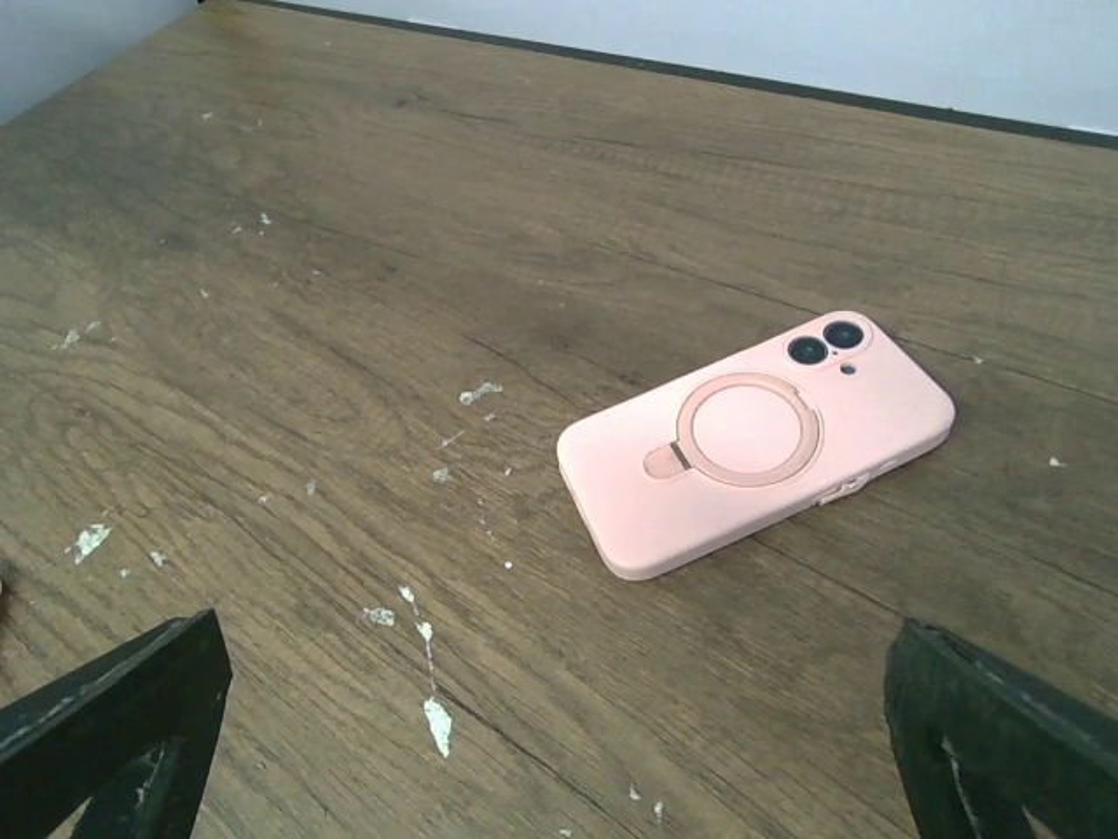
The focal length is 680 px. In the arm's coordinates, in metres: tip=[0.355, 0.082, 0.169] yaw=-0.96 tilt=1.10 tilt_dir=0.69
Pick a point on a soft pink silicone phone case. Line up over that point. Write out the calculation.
Soft pink silicone phone case: pixel (682, 471)
Going straight down, the gripper lands at: (637, 821)
Error right in the picture: about 0.027 m
Error up in the picture: about 0.120 m
Picture right, in the arm's axes = (cos(yaw), sin(yaw)) = (cos(-0.96), sin(-0.96)) = (0.574, -0.819)
Picture up, in the arm's axes = (-sin(yaw), cos(yaw)) = (0.819, 0.574)
Move = error right * picture right + error up * picture up = 0.027 * (0.574, -0.819) + 0.120 * (0.819, 0.574) = (0.114, 0.047) m
Goal = tip + move = (0.355, 0.082) + (0.114, 0.047) = (0.469, 0.129) m
Length of the move = sqrt(0.114^2 + 0.047^2) = 0.123 m
Lined up before moving (within 0.02 m)? 0.123 >= 0.02, so no
